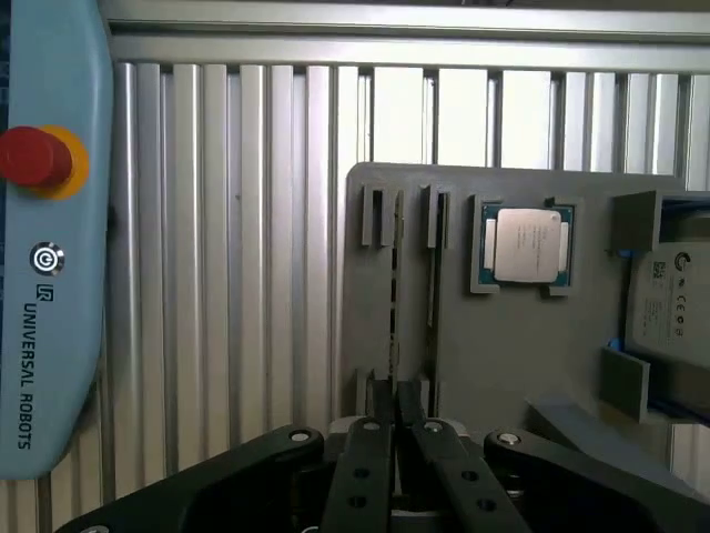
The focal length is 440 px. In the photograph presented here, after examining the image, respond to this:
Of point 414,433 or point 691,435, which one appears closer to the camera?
point 414,433

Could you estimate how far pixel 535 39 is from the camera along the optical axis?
0.891 ft

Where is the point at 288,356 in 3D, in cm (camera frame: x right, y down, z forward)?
(-4.0, 5.3, 27.1)

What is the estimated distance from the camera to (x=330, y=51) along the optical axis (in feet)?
0.868

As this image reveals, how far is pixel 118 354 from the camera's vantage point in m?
0.269

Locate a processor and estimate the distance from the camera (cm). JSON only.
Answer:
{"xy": [526, 245], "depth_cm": 25.1}

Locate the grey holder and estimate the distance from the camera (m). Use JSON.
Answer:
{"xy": [521, 366], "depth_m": 0.269}

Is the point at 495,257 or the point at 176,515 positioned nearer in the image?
the point at 176,515

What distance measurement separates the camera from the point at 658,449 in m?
0.280

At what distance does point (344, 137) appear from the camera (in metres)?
0.267

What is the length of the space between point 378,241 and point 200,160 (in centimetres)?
12.0

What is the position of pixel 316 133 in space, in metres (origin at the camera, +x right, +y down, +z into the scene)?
(-0.023, -0.084, 0.267)

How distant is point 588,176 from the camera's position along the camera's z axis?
26.5 centimetres

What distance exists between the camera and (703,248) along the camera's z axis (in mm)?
209

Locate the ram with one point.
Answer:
[393, 318]

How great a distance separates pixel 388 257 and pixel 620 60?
0.190 meters

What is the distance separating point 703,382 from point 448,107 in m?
0.199

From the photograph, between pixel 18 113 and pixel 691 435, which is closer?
pixel 18 113

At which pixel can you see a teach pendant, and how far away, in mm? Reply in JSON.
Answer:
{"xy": [50, 222], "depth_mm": 224}

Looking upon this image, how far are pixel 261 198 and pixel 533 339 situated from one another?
0.188 m

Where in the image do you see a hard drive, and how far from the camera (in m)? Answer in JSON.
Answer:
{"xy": [672, 294], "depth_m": 0.227}

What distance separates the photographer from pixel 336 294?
0.886 ft
